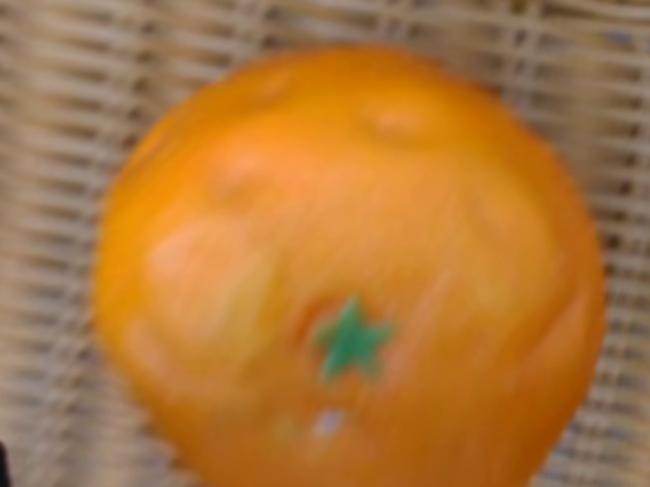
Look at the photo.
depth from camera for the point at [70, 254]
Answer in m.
0.18 meters

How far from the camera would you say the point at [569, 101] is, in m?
0.17 meters

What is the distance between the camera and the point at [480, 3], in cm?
17 centimeters

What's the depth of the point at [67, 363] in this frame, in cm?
18 centimeters

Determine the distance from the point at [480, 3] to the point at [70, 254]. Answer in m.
0.09 meters

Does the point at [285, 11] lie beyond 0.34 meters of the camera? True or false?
false

